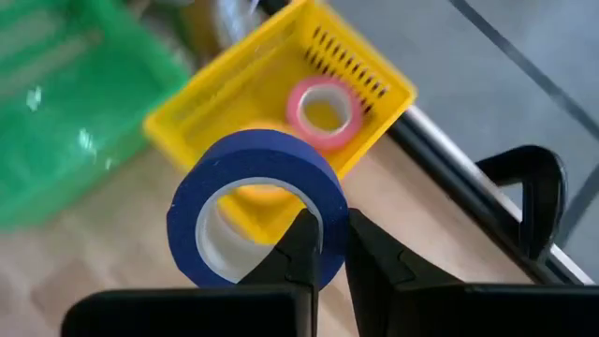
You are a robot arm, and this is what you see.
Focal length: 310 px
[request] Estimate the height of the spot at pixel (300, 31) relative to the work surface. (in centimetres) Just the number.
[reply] 3.4
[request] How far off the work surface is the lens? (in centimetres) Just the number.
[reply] 23.8
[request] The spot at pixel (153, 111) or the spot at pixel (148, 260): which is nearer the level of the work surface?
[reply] spot at pixel (148, 260)
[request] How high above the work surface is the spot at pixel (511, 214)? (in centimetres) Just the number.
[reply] 2.2
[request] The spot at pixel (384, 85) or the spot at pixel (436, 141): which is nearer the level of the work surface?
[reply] spot at pixel (436, 141)
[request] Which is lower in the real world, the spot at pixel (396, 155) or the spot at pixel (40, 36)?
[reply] spot at pixel (396, 155)
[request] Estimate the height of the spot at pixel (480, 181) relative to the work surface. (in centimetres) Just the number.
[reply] 1.9
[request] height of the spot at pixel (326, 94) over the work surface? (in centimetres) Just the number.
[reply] 2.0
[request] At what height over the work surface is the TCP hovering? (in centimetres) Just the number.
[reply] 13.1
